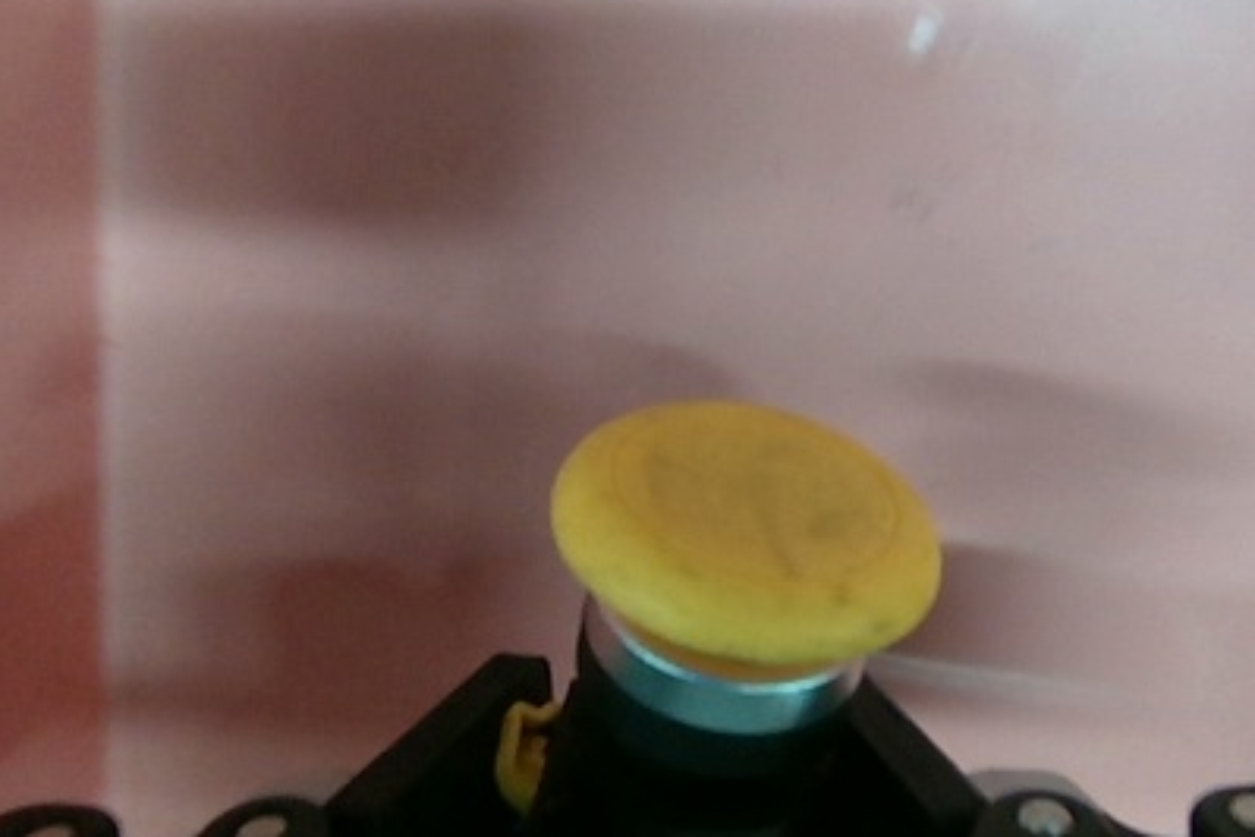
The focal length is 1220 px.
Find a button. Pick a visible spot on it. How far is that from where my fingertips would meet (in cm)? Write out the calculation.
Where the fingertips would meet: at (678, 703), depth: about 16.4 cm
Button: at (737, 571), depth: about 11.5 cm
Forward = object depth - fingertip depth = 11.5 - 16.4 = -4.9 cm
Right of the fingertips: about 0.9 cm
Down from the fingertips: about -3.0 cm
Distance = sqrt(forward^2 + right^2 + down^2) = sqrt((-4.9)^2 + 0.9^2 + (-3.0)^2) = 5.8 cm
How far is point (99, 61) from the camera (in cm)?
16.8
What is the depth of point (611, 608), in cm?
11.8
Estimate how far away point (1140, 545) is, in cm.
18.3
